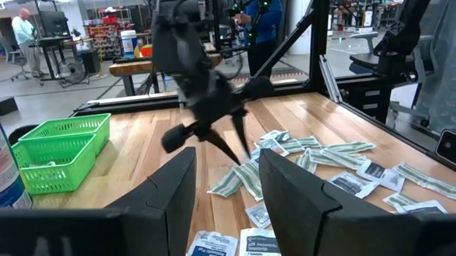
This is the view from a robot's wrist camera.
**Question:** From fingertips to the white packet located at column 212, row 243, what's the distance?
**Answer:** About 22.2 cm

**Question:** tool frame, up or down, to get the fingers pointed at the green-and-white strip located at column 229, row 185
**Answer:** Down

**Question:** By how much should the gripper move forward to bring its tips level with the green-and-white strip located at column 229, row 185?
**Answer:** About 23.7 cm

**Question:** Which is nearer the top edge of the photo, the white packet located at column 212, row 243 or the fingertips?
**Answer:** The fingertips

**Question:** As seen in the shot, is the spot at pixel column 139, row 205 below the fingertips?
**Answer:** Yes

